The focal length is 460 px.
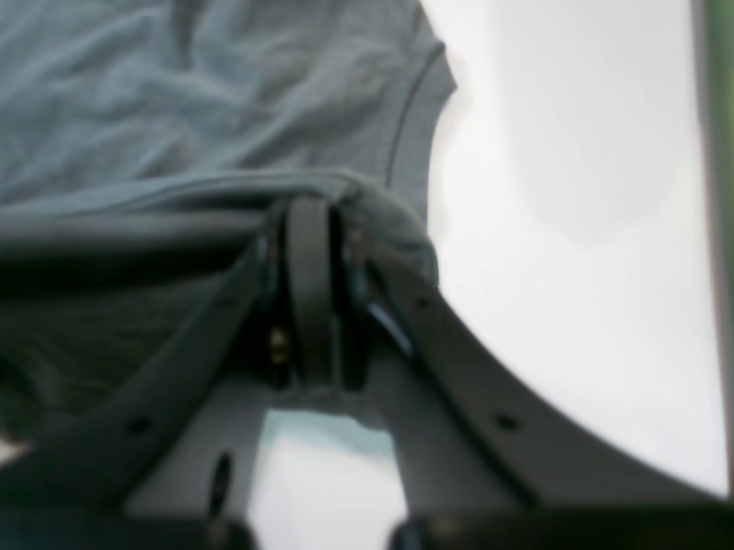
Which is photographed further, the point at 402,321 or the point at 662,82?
the point at 662,82

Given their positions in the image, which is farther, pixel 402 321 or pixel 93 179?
pixel 93 179

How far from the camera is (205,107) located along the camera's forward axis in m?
0.215

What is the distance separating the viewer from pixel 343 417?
21.0 centimetres

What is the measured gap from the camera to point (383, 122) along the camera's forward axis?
227 millimetres

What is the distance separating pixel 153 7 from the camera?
23.8 centimetres

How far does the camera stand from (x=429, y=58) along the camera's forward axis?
0.231 metres

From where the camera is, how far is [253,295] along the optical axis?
86 millimetres

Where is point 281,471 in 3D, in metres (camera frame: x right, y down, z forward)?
(-0.039, 0.087, 0.205)

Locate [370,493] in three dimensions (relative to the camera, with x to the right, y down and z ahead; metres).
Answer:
(0.001, 0.096, 0.207)

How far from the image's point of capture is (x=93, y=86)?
0.223 meters

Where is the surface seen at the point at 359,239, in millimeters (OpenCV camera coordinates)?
(-2, -8, 103)

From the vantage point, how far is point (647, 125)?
0.227 m

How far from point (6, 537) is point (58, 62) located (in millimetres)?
273

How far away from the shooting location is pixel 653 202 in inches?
8.76

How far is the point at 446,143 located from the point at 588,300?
0.320 ft

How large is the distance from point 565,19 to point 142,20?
0.720 ft

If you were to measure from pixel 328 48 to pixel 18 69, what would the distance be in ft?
0.549

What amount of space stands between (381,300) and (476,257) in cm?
14.0

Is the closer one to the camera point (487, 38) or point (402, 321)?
point (402, 321)

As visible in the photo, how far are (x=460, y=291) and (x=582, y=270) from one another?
2.20 inches
